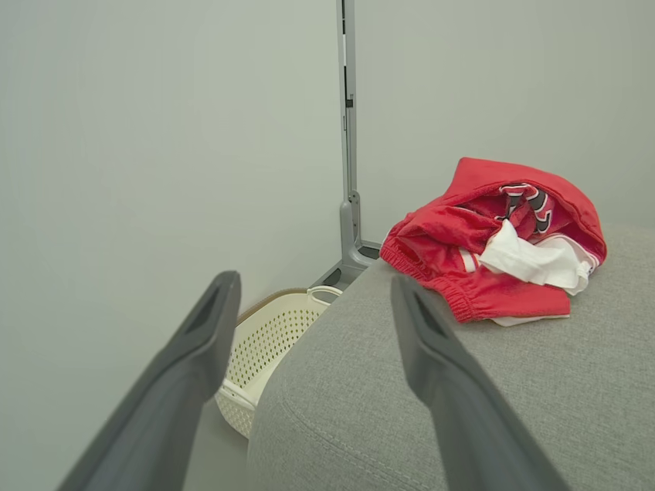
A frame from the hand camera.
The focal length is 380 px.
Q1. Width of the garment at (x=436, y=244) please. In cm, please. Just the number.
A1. 15.3

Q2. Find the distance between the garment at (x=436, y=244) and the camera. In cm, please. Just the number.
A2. 38.7

